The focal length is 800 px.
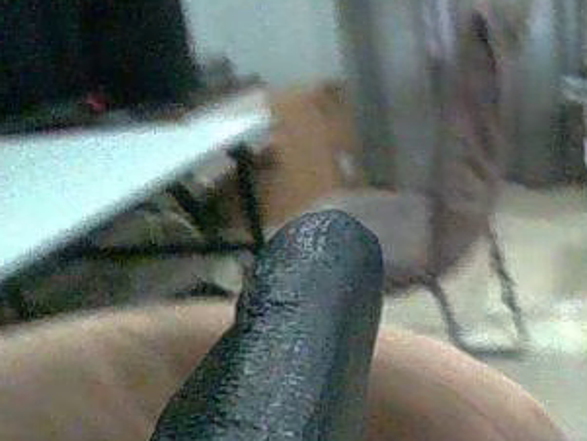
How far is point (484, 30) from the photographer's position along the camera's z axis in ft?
4.204

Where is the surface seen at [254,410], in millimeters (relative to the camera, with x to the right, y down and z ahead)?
(-3, 15, 65)

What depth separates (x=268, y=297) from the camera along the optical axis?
7.8 centimetres

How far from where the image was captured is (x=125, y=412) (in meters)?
0.666

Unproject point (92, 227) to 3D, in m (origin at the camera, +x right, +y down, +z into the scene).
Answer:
(-0.239, 0.008, 1.028)

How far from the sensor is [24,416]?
63.6 cm

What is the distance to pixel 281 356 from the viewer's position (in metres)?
0.070

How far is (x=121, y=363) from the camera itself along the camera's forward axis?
689 mm

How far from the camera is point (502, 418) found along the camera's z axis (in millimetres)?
674

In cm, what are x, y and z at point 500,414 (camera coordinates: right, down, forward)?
(17.8, 16.8, 67.5)

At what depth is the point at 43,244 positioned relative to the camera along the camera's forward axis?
3.158ft

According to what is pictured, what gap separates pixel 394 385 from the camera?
2.229ft
